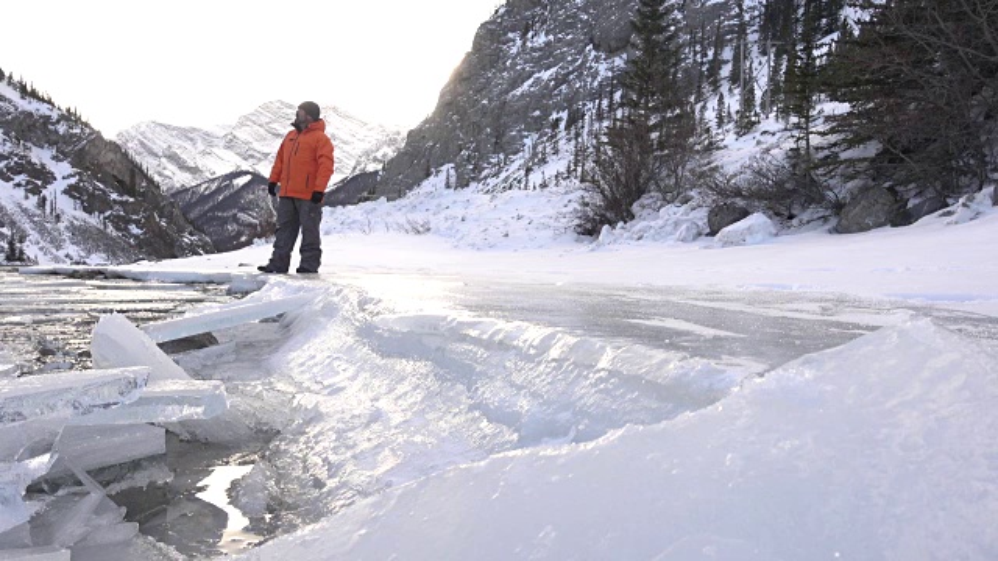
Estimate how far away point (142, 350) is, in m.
1.785
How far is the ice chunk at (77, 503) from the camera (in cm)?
110.9
